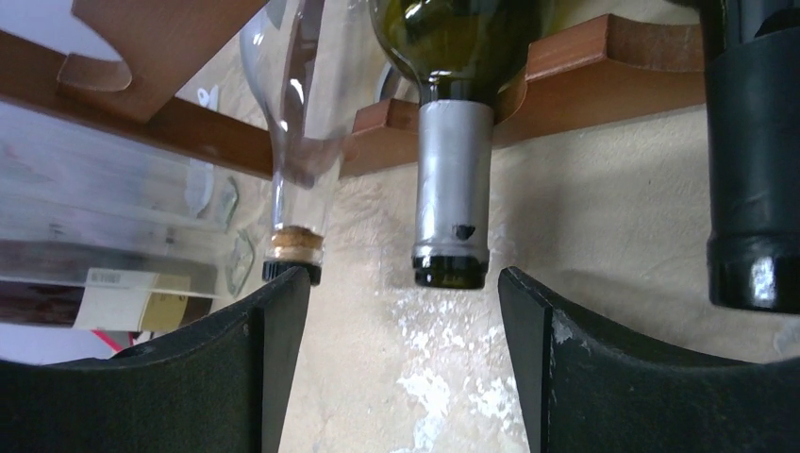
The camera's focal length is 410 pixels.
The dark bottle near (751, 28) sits 4.5 inches from the gripper's fingertips.
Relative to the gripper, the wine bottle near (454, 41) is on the right.
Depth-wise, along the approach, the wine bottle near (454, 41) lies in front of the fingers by 2.5 inches.
